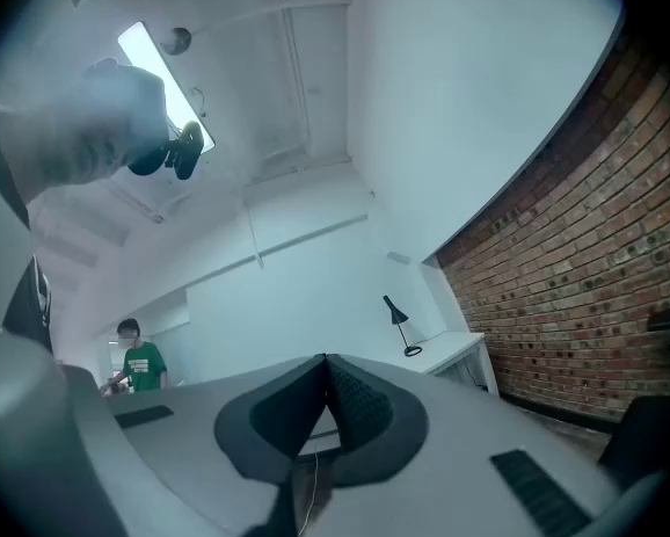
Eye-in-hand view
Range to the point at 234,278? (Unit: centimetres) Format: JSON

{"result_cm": 159.2}

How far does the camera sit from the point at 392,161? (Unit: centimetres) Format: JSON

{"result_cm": 123.6}

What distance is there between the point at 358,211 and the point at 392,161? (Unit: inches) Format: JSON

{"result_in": 23.1}

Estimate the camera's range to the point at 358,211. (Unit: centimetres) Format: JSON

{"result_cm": 170.5}

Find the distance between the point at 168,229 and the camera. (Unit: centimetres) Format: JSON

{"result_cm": 177.1}

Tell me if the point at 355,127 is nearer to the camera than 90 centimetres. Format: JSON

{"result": false}

